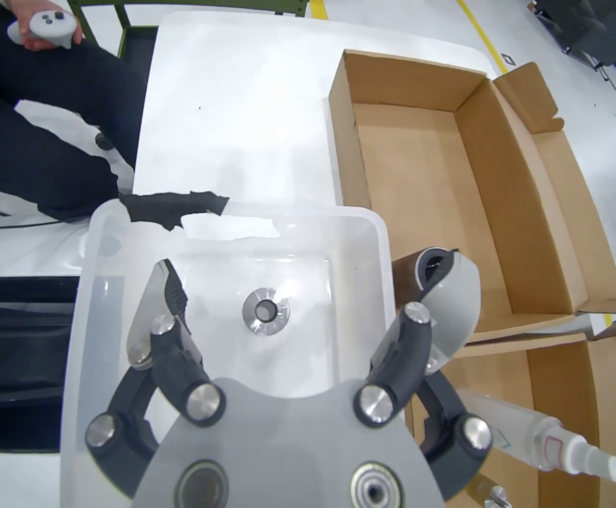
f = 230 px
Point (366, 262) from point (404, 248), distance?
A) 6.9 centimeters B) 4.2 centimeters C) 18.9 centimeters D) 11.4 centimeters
D)

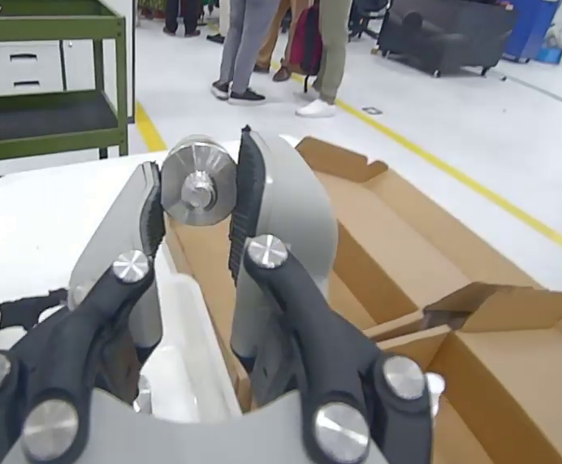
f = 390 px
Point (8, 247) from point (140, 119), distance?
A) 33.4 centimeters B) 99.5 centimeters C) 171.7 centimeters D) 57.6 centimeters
C)

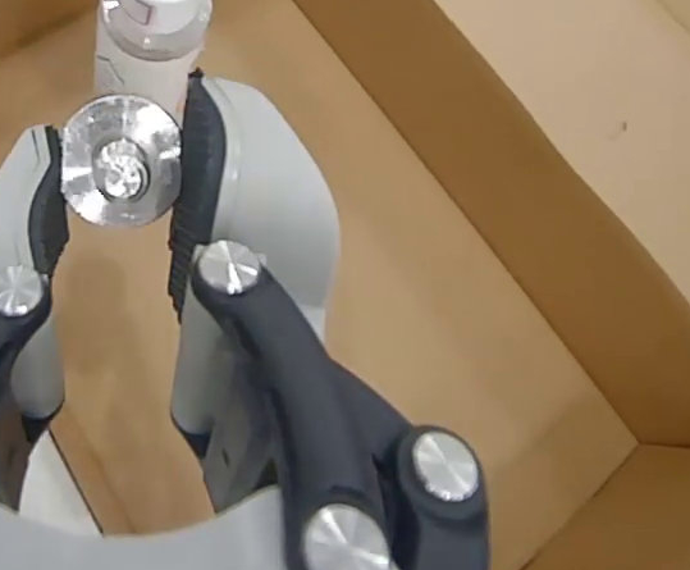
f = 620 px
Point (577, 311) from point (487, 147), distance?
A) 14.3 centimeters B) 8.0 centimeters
B)

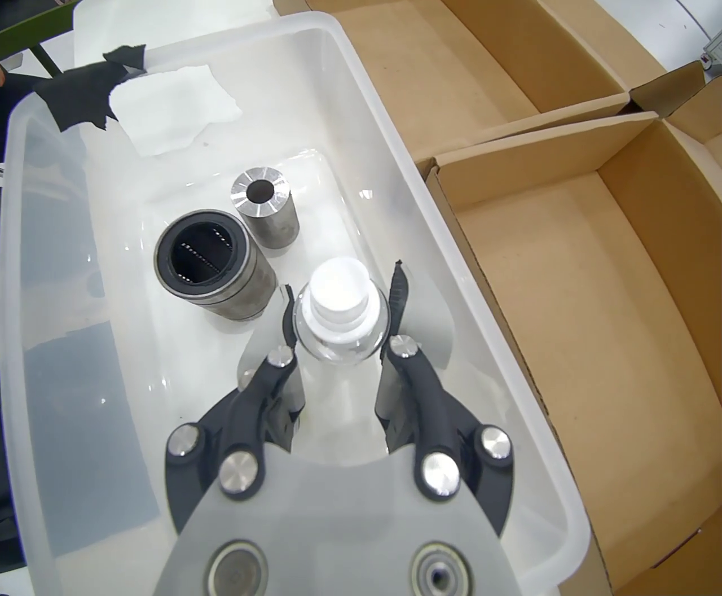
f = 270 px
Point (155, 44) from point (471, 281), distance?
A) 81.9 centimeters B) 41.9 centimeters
B)

